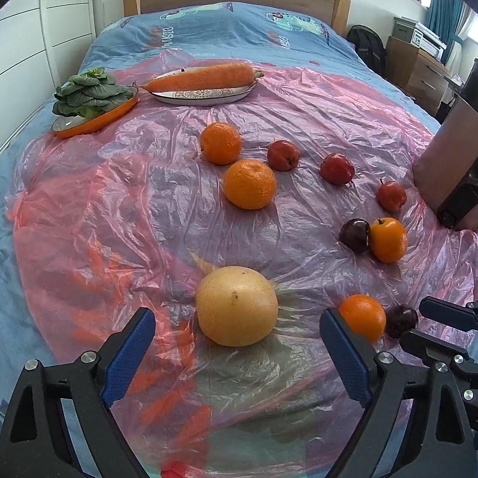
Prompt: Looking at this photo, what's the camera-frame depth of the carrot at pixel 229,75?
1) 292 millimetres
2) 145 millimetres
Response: 1

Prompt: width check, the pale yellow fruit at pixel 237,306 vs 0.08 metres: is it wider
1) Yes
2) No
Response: 2

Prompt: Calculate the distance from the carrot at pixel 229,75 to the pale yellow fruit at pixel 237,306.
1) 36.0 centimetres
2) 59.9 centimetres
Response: 1

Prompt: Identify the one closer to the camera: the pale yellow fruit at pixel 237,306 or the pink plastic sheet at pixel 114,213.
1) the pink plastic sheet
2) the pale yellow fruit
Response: 2

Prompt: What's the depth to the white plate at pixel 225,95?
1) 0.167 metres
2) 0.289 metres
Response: 2

